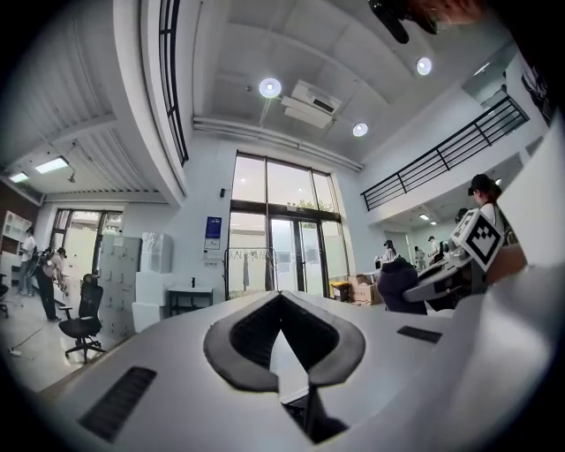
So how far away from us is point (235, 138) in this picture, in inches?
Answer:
About 128.7 in
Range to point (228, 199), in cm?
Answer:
About 271.4 cm
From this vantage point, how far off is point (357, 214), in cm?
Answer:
About 403.2 cm
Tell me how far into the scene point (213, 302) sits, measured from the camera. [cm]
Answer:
About 203.1 cm
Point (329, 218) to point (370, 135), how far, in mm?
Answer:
About 3724 mm
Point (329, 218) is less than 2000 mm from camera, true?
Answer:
No
